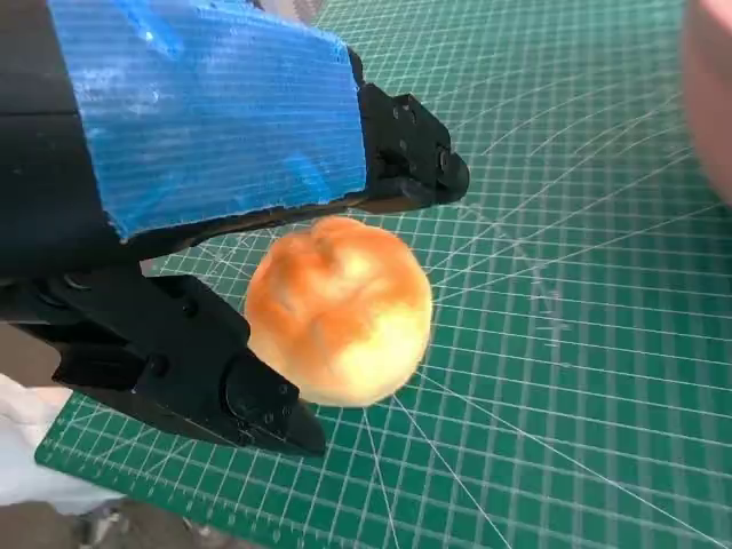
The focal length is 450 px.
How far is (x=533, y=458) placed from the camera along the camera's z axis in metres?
0.152

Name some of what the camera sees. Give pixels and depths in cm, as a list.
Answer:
- bun (340,311): 15.4 cm

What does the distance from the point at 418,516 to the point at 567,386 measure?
71 millimetres

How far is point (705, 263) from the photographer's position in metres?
0.177

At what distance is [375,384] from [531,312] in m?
0.073

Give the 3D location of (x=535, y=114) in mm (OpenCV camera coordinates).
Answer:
(96, -91, 250)

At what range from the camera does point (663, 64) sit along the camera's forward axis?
9.80 inches

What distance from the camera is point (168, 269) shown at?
0.246 m

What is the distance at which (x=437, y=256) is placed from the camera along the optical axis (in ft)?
0.689

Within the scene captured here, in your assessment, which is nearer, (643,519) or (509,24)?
(643,519)

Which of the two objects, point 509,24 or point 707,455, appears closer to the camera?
point 707,455

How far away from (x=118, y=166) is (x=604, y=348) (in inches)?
6.71

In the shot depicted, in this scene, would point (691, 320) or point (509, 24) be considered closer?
point (691, 320)

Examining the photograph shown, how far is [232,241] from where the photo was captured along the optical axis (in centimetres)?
24.7

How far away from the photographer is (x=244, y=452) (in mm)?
178

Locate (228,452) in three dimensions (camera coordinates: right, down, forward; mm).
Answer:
(-55, 70, 179)

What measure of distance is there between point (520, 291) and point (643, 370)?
0.173 feet

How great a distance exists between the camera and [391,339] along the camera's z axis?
155 mm
